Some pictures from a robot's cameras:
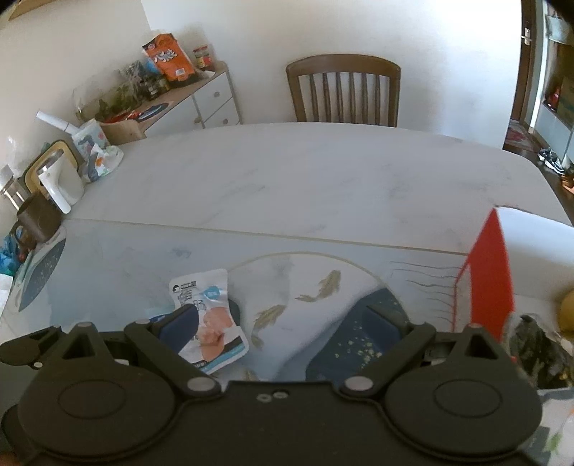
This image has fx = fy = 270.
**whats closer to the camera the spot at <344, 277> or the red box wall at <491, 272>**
Closer: the red box wall at <491, 272>

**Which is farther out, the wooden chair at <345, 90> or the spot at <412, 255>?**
That would be the wooden chair at <345, 90>.

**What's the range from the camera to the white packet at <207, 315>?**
It's roughly 0.251 m from the lens.

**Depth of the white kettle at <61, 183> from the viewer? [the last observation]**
Estimated at 0.450 m.

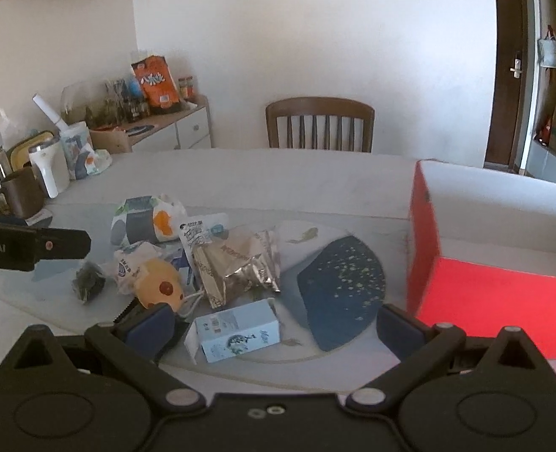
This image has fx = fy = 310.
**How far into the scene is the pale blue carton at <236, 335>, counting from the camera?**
The depth is 0.257 m.

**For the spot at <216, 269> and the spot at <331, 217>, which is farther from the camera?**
It's the spot at <331, 217>.

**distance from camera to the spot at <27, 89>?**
Maybe 0.681 m.

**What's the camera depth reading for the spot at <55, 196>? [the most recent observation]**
Roughly 0.604 m.

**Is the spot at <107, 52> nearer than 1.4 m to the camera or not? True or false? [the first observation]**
True.

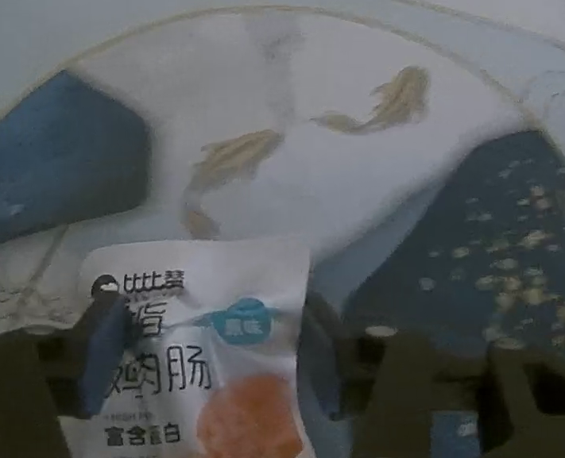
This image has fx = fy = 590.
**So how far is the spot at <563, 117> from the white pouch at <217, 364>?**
About 0.177 m, straight-line.

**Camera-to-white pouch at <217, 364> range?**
The camera is 0.140 m from the white pouch at <217, 364>.

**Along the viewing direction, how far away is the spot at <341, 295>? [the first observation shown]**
Its depth is about 0.261 m.

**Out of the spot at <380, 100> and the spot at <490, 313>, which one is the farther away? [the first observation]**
That would be the spot at <380, 100>.

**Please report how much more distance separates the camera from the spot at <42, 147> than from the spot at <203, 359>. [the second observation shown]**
The gap is 0.317 m.

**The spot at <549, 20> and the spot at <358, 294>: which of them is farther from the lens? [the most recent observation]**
the spot at <549, 20>

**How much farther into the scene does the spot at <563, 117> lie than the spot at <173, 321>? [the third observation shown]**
Approximately 0.083 m.

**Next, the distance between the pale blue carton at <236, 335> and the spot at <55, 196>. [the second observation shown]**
Roughly 0.621 m in a straight line.

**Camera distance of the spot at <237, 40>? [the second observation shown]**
Roughly 1.184 m from the viewpoint.

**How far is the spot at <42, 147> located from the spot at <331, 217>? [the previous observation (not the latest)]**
It comes to 0.675 m.

